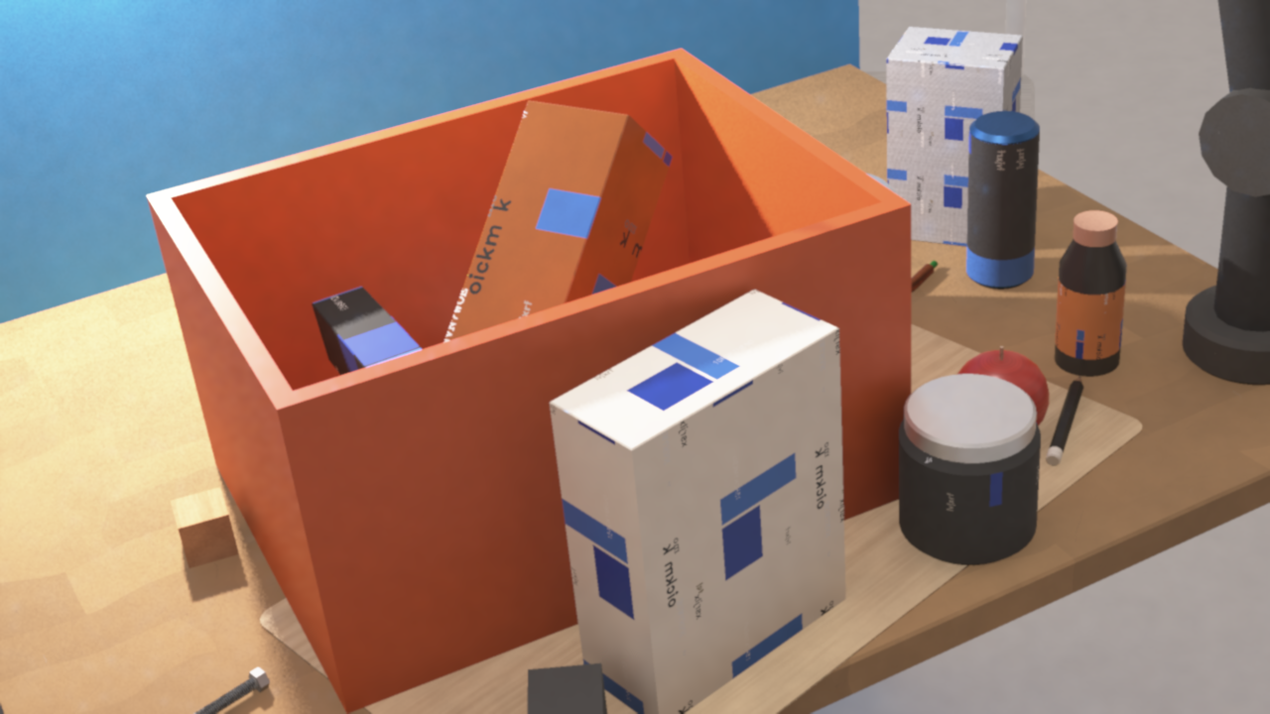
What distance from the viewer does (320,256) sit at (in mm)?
1240

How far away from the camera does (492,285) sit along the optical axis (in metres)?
1.118

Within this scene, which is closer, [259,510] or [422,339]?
[259,510]

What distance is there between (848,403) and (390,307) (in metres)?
0.354

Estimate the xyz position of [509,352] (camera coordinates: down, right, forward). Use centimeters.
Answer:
(-0.2, -7.0, 99.4)

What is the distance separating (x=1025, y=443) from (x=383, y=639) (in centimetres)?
40.6

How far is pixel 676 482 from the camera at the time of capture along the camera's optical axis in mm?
955

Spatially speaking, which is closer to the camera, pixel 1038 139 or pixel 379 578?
pixel 379 578

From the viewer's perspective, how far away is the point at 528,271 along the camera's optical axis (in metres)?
1.110

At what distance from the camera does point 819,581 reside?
108.2cm

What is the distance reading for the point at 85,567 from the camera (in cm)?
120.5

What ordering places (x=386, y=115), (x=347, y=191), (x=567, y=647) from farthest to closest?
(x=386, y=115) → (x=347, y=191) → (x=567, y=647)

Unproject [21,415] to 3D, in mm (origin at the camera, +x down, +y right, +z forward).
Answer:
(45, -474, 1375)

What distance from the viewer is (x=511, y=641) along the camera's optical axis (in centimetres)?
109.3

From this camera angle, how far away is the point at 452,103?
1610 millimetres

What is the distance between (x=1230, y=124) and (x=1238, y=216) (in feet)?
0.245

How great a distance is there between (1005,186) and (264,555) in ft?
2.019
